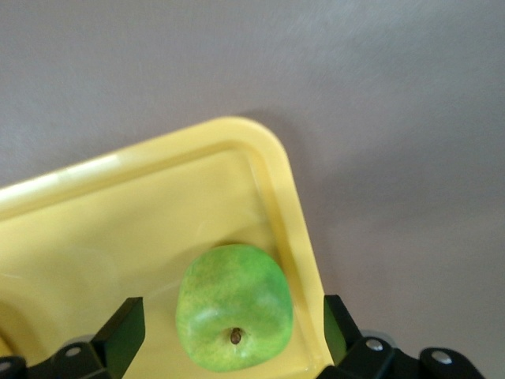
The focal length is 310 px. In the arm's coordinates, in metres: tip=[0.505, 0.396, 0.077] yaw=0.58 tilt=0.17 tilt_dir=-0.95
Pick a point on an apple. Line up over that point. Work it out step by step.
Apple: at (234, 317)
Where the gripper would land: (235, 281)
Error right in the picture ~ 0.000 m
Error up in the picture ~ -0.018 m
Picture right, in the arm's axes = (cos(yaw), sin(yaw)) = (cos(0.58), sin(0.58)) = (0.836, 0.548)
Picture up, in the arm's axes = (-sin(yaw), cos(yaw)) = (-0.548, 0.836)
Move = error right * picture right + error up * picture up = 0.000 * (0.836, 0.548) + (-0.018) * (-0.548, 0.836) = (0.010, -0.015) m
New position = tip + move = (0.505, 0.396) + (0.010, -0.015) = (0.515, 0.381) m
Length of the move = sqrt(0.010**2 + (-0.015)**2) = 0.018 m
Lined up already (within 0.02 m)? 0.018 < 0.02, so yes
